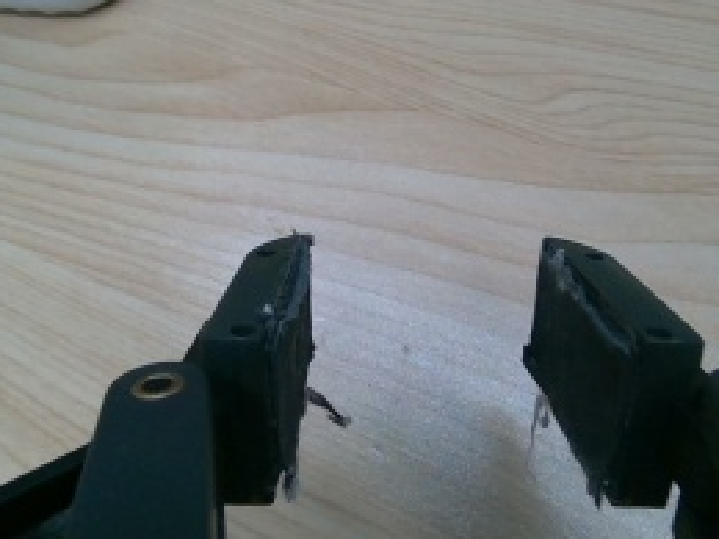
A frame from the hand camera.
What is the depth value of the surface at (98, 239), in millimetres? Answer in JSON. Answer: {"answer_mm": 158}
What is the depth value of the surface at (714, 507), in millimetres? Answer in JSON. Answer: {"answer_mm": 63}
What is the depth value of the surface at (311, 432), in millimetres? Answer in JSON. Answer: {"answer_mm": 126}
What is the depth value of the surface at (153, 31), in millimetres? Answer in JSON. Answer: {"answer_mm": 207}
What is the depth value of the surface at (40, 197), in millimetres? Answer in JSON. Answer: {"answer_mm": 168}
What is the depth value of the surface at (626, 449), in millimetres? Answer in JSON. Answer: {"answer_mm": 75}
